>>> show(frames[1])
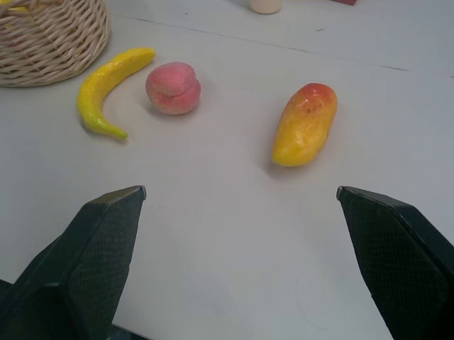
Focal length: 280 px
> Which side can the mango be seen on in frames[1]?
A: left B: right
B
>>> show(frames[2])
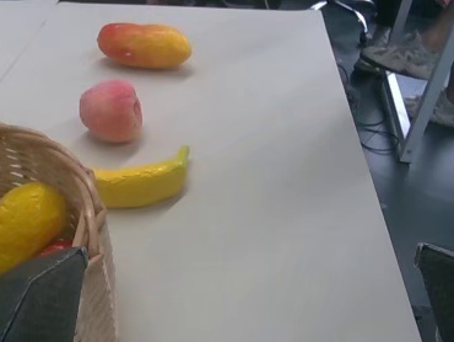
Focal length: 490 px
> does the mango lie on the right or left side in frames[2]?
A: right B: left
B
